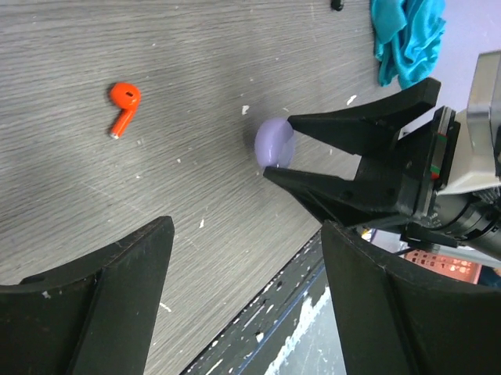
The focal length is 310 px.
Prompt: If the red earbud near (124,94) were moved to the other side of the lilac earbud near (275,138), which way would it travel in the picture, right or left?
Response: right

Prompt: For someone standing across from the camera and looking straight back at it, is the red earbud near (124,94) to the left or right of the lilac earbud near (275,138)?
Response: right

